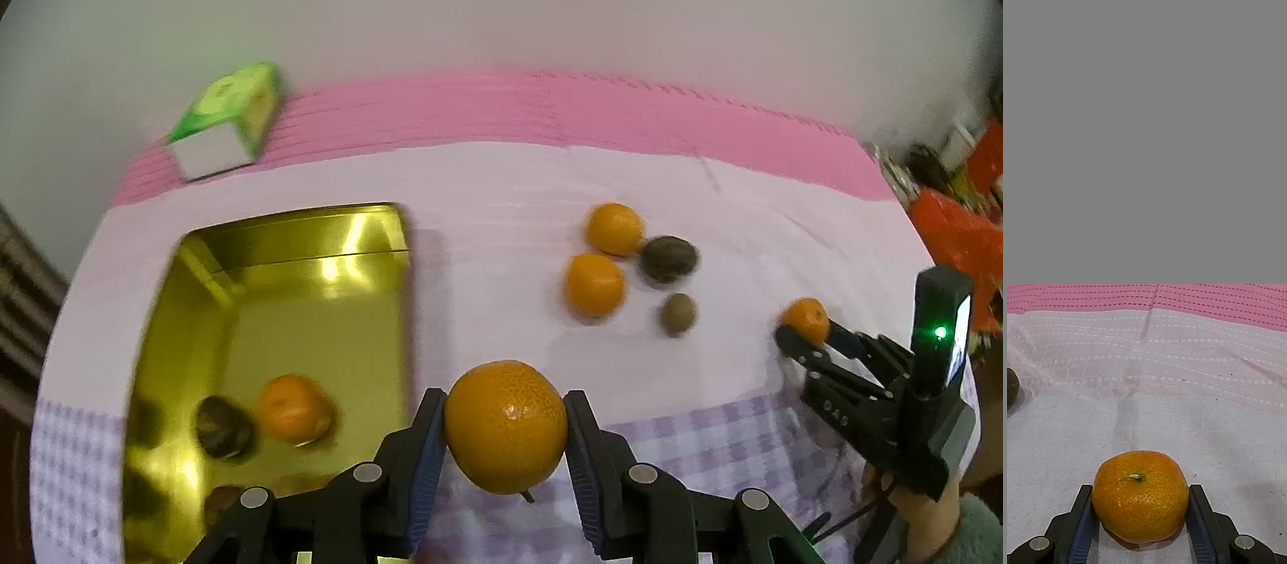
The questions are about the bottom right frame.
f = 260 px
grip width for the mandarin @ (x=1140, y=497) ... 4.0 centimetres
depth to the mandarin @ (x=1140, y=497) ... 9.6 centimetres
